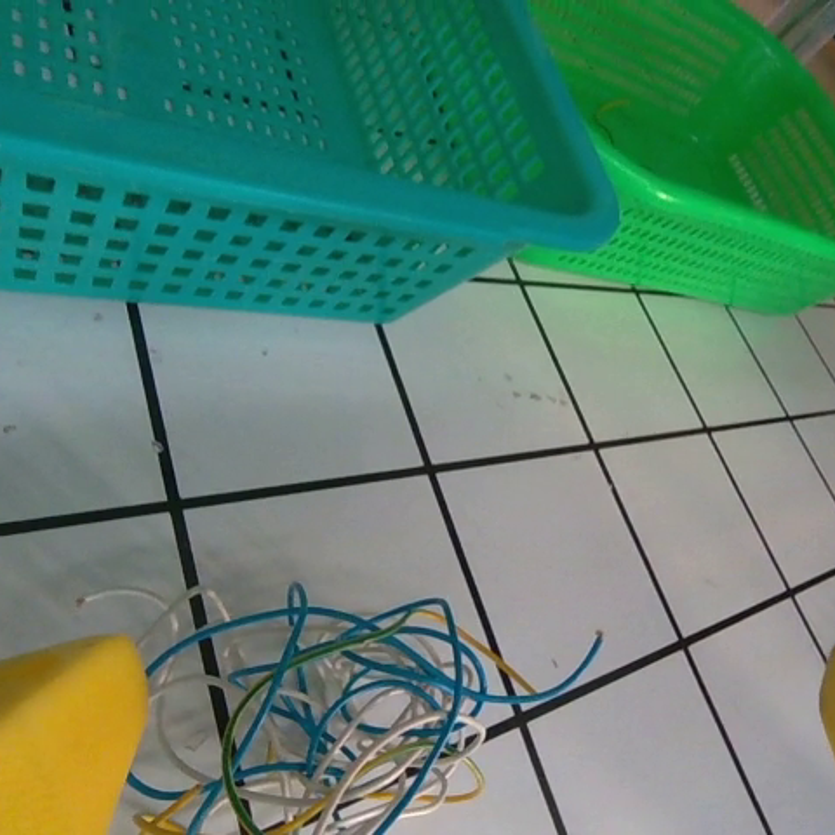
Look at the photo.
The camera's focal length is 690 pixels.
Sideways and up-down adjustment to point the claw at the green basket at column 743, row 218?
128 millimetres right and 13 millimetres up

How far the fingers are from the teal basket at column 279, row 200?
120 millimetres

Robot, how far forward along the approach axis is the green basket at column 743, row 218 from your fingertips?
272 millimetres

